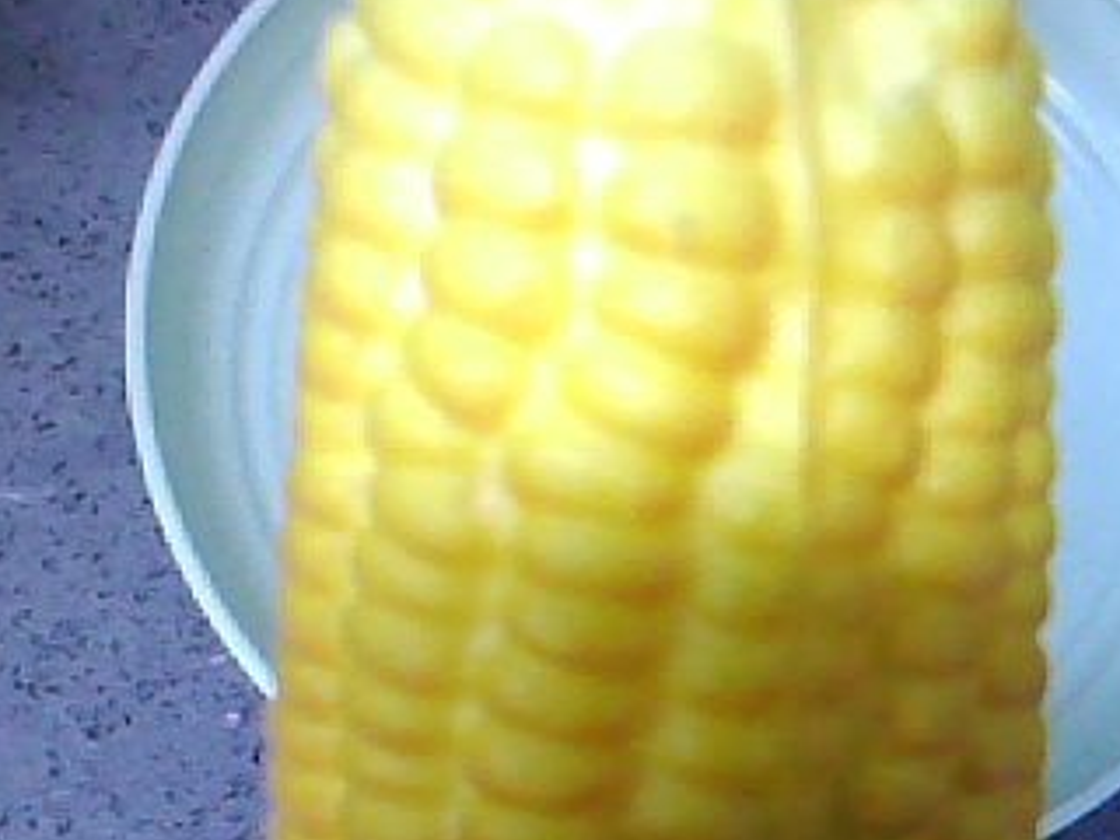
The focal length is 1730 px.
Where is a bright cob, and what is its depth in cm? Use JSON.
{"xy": [663, 754], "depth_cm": 8.4}
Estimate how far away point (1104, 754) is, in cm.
27.5
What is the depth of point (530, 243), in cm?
8.0
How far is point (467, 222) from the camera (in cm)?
8.1
